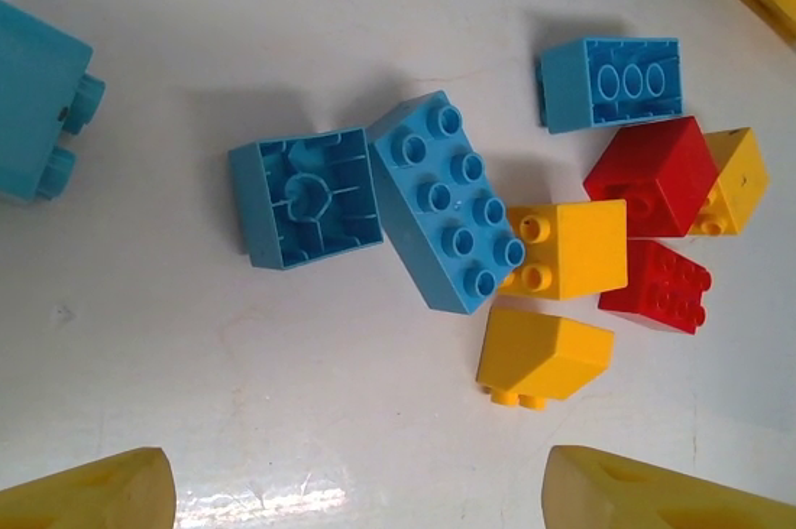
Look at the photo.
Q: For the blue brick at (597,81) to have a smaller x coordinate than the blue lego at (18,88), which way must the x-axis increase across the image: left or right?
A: left
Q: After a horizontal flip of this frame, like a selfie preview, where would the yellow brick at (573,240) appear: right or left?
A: left
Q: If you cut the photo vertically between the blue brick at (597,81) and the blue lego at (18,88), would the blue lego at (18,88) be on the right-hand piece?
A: no
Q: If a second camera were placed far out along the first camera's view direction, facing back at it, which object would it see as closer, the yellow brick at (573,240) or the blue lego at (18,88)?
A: the yellow brick
